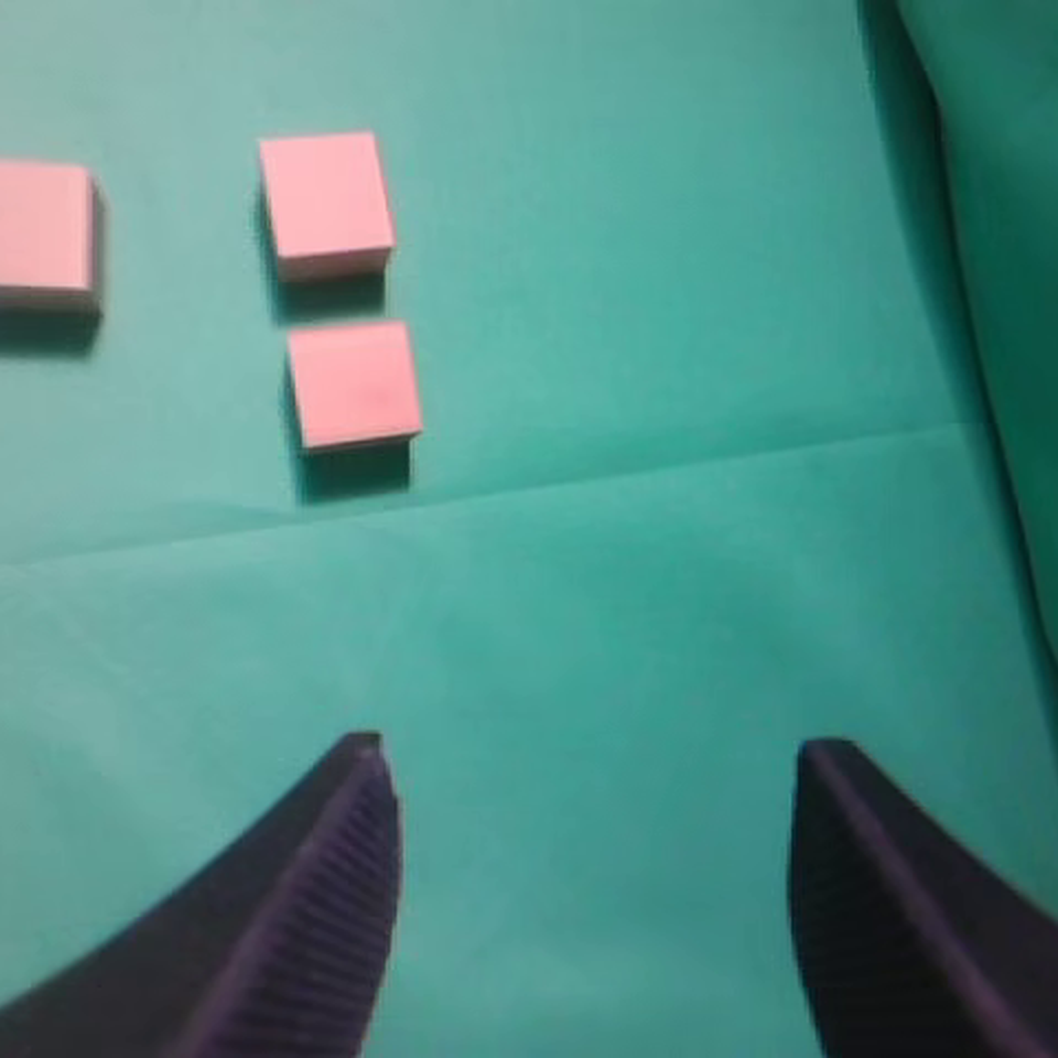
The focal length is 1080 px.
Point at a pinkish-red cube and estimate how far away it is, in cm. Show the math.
Pixel: (353, 369)
Edge pixels: (293, 391), (414, 376)
Apparent size = sqrt((414 - 293)^2 + (391 - 376)^2) = 122 px
Real size: about 3.0 cm
Depth = focal length * real size / apparent size = 1080 * 3.0 / 122 = 26.6 cm
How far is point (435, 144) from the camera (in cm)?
32.1
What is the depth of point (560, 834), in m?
0.32
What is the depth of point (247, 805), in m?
0.29
